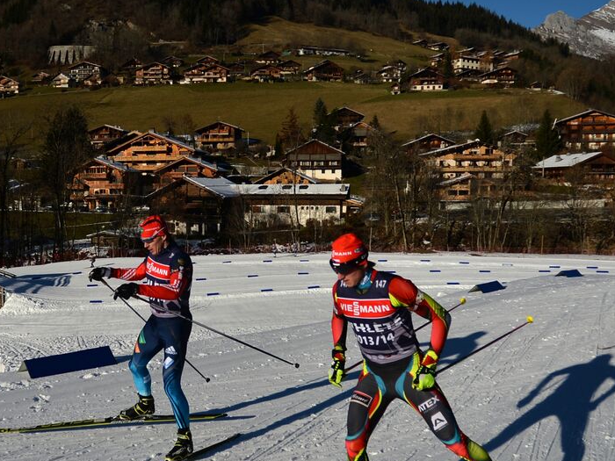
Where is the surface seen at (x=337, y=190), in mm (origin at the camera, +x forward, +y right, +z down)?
(51836, 2137, -3131)

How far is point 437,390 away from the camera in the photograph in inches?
184

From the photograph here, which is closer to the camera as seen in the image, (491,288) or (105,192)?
(491,288)

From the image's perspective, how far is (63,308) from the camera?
68.8 ft

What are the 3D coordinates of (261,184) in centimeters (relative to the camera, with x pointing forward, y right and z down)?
(5483, -405, -386)

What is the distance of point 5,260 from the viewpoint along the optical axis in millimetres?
37075

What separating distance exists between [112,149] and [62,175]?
28885mm

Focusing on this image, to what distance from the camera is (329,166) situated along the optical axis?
69.1 meters

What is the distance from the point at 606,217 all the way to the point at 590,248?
4.05 metres

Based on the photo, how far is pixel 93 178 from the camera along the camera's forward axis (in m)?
63.1

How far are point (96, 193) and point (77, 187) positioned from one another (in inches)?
129

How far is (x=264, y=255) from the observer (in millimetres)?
33565

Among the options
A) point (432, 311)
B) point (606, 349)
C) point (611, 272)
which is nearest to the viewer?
point (432, 311)

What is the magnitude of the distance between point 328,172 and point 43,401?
61.8 meters

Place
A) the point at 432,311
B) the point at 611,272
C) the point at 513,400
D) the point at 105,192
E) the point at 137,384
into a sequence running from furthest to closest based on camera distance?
the point at 105,192, the point at 611,272, the point at 513,400, the point at 137,384, the point at 432,311

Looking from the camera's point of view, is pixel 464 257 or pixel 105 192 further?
pixel 105 192

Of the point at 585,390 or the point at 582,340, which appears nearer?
the point at 585,390

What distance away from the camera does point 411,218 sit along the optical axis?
150ft

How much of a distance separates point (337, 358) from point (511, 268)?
24.4m

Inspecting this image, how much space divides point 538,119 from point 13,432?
86.3 metres

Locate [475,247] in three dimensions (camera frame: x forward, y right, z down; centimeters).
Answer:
(4147, 986, 107)

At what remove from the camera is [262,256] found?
3269 cm

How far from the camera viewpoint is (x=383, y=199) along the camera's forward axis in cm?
4561
